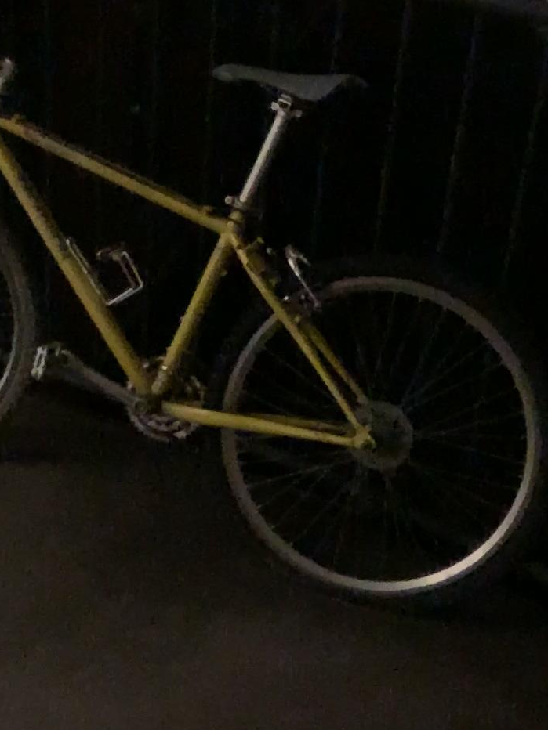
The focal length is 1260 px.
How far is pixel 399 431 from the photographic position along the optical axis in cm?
227

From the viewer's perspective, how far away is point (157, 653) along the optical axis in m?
2.10

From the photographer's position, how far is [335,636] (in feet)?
7.10

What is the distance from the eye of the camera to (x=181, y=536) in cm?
238

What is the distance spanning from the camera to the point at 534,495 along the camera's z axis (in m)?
2.17

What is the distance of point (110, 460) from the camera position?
2.59m

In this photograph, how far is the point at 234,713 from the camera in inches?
78.1

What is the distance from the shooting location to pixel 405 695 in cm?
205

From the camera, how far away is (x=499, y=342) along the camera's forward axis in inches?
84.4
